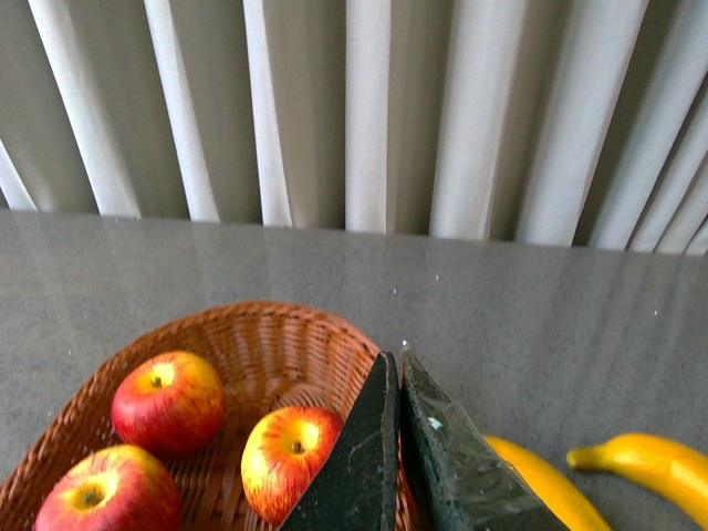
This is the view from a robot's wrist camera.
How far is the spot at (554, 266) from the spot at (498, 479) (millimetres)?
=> 606 mm
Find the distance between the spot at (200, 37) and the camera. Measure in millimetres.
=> 553 mm
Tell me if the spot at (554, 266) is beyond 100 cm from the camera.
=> no
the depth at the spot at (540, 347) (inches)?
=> 18.3 in
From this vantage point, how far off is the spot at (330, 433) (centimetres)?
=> 27.2 cm
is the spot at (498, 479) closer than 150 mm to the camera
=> yes
